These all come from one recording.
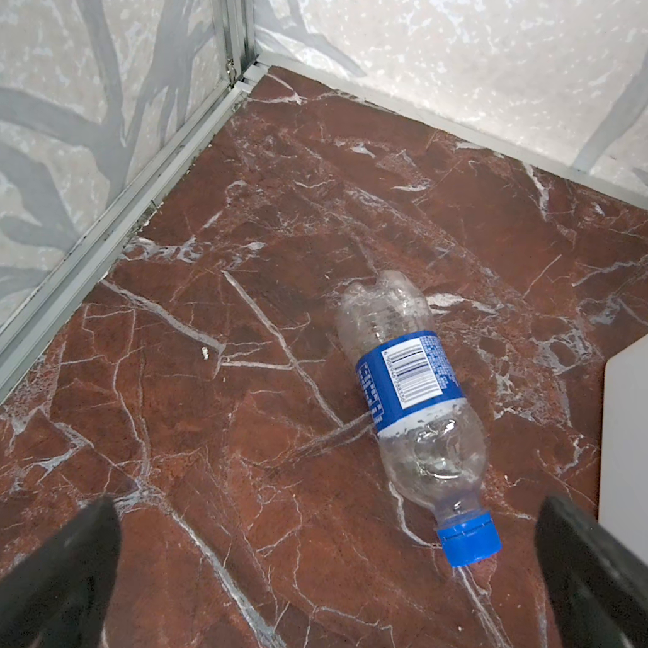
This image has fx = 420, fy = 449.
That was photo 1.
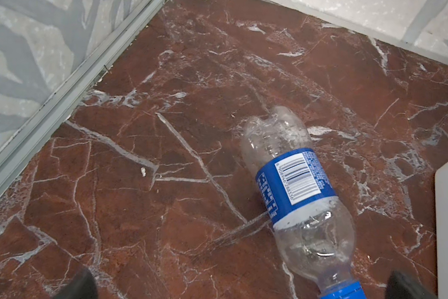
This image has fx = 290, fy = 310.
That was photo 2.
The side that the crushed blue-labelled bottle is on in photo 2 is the right.
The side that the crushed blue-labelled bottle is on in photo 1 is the right.
